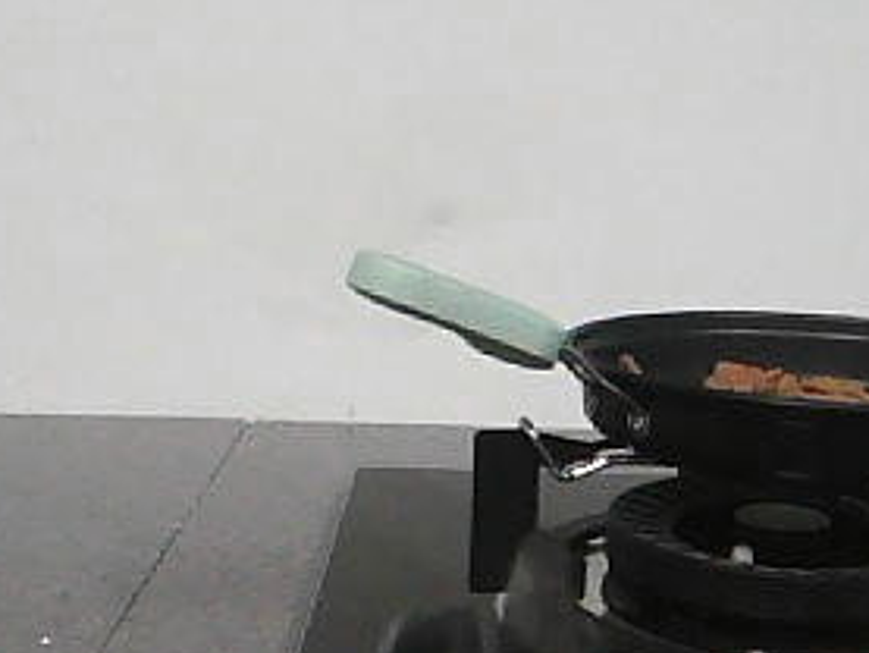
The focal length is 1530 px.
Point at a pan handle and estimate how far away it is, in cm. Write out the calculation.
Pixel: (490, 321)
Endpoints: (353, 268), (560, 351)
Apparent span = √((560 − 353)² + (351 − 268)²) = 223 px
Actual span ≈ 6.2 cm
Depth = focal length × actual span ÷ apparent span = 1530 × 6.2 ÷ 223 = 42.5 cm
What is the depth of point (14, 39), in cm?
70.4
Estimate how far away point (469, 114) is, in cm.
72.0
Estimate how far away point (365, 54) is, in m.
0.71
